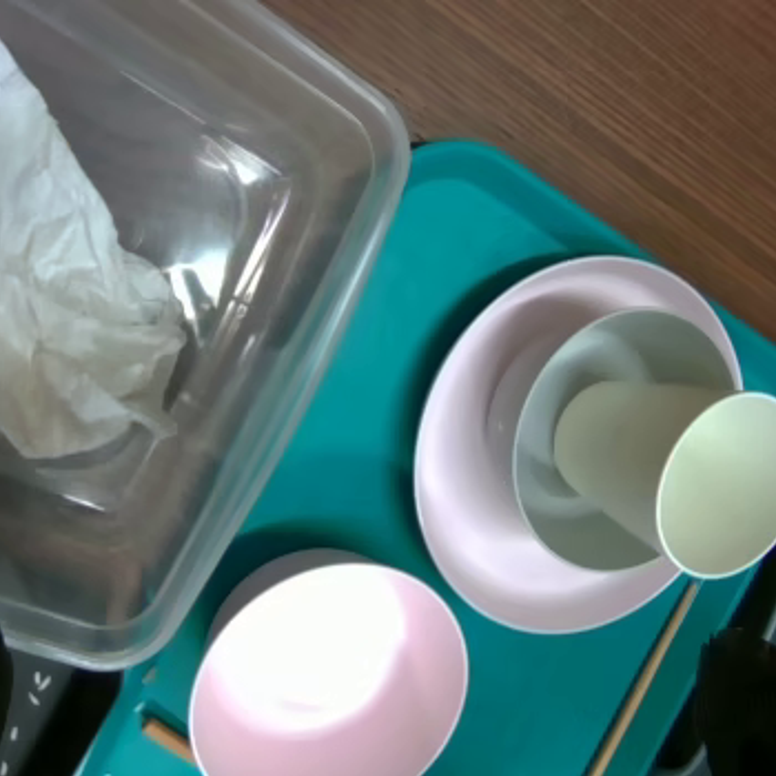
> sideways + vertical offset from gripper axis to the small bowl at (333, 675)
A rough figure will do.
left: 1 centimeter and down: 19 centimeters
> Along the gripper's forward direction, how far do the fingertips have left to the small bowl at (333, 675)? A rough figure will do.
about 18 centimeters
